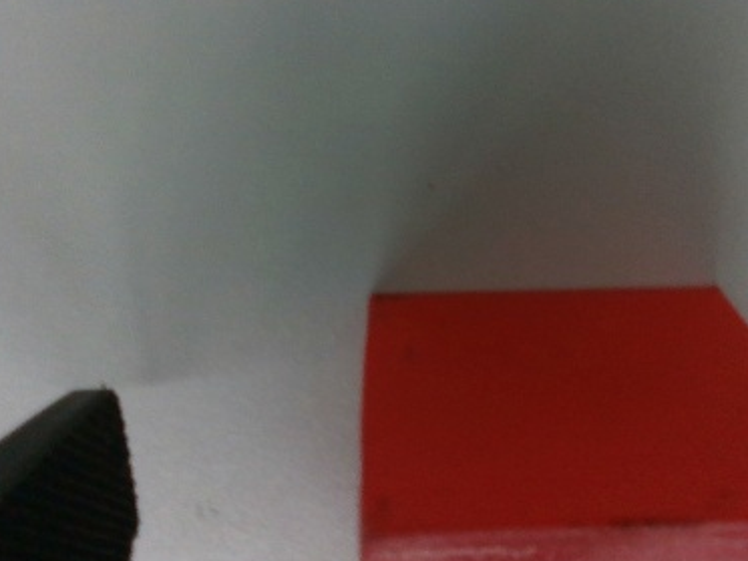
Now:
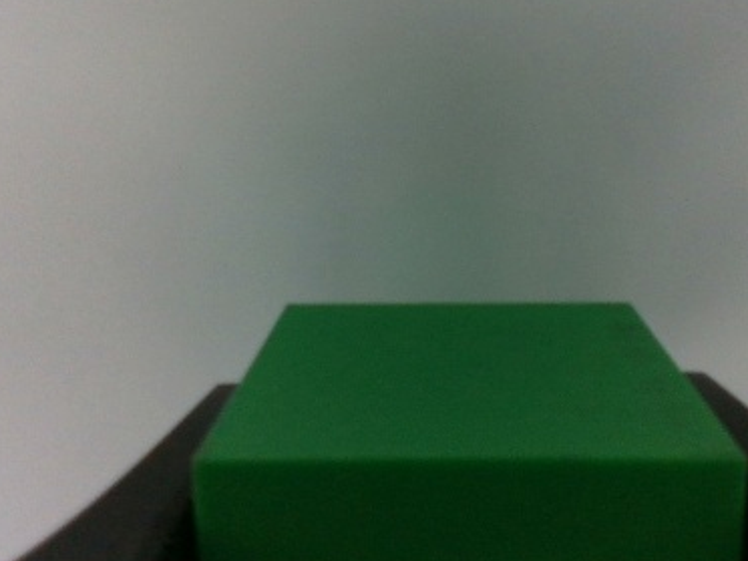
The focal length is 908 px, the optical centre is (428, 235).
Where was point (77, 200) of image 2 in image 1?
out of view
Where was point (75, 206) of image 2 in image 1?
out of view
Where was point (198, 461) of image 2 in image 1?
on the gripper
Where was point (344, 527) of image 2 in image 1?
moved
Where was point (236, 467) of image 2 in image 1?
on the gripper
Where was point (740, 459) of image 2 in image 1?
on the gripper
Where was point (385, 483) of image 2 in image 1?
moved
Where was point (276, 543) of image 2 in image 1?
moved
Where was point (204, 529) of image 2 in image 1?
on the gripper
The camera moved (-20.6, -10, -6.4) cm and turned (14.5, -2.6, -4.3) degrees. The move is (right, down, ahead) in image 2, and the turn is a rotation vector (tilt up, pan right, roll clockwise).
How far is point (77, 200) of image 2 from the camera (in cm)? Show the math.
Same point in image 1: out of view, so can't triangulate
Estimated depth ≈ 18.4 cm
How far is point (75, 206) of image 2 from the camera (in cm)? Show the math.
Same point in image 1: out of view, so can't triangulate
Estimated depth ≈ 18.4 cm
